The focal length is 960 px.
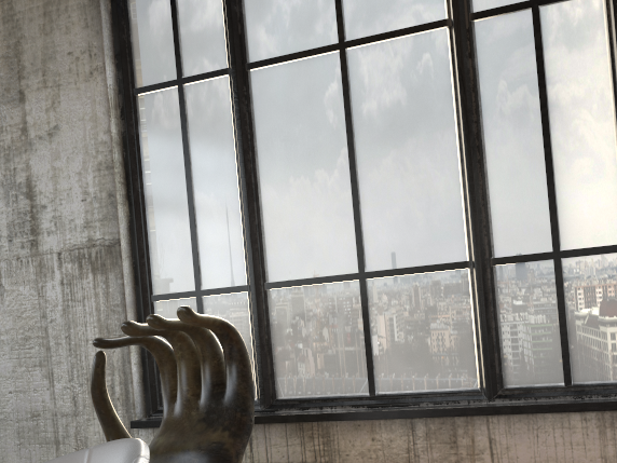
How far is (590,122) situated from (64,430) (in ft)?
9.91

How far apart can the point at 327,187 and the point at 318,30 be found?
0.71m

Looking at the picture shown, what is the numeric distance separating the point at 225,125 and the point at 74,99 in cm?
85

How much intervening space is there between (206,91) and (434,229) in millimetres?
1365

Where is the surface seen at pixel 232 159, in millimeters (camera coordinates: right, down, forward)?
(-360, -341, 4650)

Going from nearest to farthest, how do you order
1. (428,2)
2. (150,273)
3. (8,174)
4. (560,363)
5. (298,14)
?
(560,363), (428,2), (298,14), (150,273), (8,174)

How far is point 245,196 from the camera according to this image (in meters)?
4.56

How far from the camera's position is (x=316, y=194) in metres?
4.42

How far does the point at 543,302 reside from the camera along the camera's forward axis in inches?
153

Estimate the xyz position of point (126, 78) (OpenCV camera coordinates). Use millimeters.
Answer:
(-903, -759, 4943)

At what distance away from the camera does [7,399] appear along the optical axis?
5.15m

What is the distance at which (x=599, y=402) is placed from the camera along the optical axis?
3609mm

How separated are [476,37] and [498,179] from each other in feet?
2.01

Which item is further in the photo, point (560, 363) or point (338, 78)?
point (338, 78)

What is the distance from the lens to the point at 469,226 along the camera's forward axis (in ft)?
13.3

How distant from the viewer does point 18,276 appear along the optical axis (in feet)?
16.8

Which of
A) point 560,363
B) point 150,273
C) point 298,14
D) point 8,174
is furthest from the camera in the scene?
point 8,174

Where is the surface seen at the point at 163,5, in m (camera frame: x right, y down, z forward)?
(-0.71, -1.10, 4.87)

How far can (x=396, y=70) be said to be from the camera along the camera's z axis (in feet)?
14.0

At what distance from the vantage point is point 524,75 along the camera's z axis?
13.0 ft

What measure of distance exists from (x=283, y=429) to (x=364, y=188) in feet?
3.79

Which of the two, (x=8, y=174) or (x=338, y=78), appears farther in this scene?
(x=8, y=174)

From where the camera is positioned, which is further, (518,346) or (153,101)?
(153,101)
